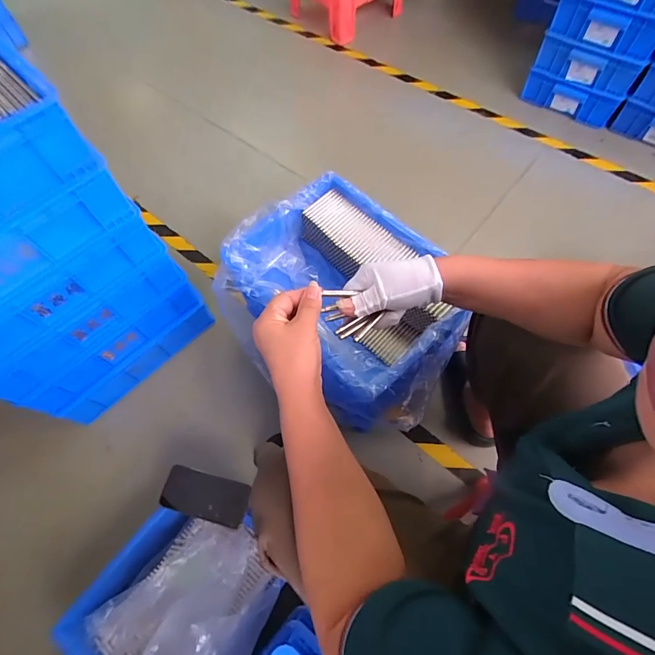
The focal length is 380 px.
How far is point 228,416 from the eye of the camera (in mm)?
1030

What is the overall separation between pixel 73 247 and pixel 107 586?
0.587m

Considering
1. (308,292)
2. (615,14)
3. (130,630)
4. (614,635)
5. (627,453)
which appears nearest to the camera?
(614,635)

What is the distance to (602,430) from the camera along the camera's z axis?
243 millimetres

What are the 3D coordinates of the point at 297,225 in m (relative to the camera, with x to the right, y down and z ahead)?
(-0.064, -0.217, 0.820)

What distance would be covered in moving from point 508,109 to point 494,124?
2.17 inches

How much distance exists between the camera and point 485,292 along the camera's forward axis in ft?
1.395

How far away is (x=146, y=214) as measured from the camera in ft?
3.755

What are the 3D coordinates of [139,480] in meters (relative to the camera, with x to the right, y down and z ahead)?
(-0.455, 0.369, 0.929)

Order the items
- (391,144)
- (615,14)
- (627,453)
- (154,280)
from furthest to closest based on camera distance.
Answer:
1. (391,144)
2. (615,14)
3. (154,280)
4. (627,453)

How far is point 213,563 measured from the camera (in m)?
0.660

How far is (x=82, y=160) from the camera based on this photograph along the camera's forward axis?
53.8 cm

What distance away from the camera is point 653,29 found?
1000 mm

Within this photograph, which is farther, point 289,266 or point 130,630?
point 289,266

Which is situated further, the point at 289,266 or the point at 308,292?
the point at 289,266

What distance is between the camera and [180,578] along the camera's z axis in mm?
644

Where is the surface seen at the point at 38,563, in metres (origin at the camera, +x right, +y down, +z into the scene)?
(-0.590, 0.482, 0.785)

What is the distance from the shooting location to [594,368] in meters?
0.452

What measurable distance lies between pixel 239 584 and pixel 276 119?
5.223 ft

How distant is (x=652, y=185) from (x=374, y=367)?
105.4 cm

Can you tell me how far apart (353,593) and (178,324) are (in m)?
0.751

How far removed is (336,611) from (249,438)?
0.767 m

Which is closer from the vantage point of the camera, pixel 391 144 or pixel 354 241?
pixel 354 241
